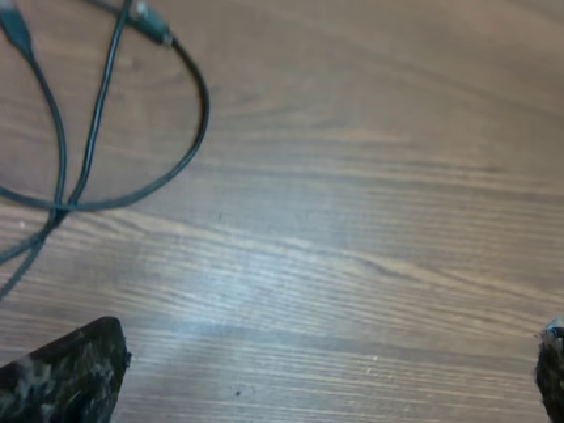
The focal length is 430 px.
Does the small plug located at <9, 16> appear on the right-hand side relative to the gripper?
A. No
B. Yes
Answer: A.
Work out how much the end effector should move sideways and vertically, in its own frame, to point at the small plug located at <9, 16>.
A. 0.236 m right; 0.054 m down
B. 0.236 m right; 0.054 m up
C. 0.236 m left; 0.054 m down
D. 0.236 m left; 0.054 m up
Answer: D.
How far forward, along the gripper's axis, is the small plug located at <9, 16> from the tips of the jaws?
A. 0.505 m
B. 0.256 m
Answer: B.
